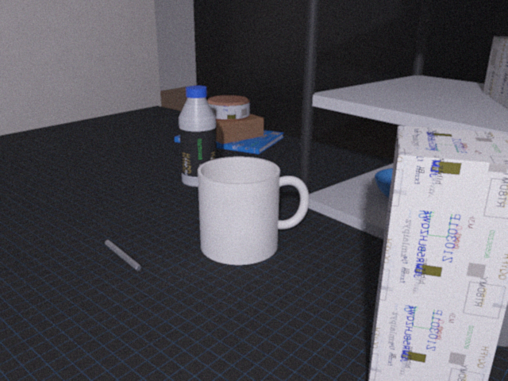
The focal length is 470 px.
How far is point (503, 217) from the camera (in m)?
0.26
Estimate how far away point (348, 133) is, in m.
1.08
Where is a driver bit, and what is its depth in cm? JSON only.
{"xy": [123, 255], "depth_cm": 51.2}
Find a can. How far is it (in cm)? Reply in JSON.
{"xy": [229, 107], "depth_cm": 89.2}
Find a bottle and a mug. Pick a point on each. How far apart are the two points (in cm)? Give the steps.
Bottle: pixel (196, 134), depth ~ 68.7 cm
Mug: pixel (243, 209), depth ~ 48.2 cm
Gap in the image plane ~ 12.5 cm
Depth gap = 68.7 - 48.2 = 20.5 cm
Total distance = sqrt(gap in the image plane**2 + depth gap**2) = sqrt(12.5**2 + 20.5**2) = 24.0 cm
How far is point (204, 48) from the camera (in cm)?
130.8
